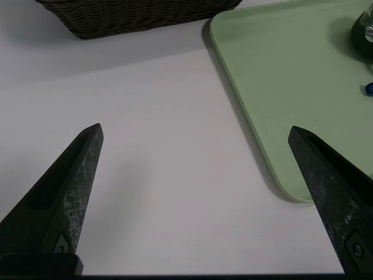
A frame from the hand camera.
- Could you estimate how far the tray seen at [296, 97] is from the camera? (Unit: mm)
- ~320 mm
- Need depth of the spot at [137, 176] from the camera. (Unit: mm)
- ~261 mm
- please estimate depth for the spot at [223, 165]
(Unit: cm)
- ~27.7 cm
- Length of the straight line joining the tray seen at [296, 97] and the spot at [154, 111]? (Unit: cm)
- ~17.9 cm
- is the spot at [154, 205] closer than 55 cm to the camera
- yes
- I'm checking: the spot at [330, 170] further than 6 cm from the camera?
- yes
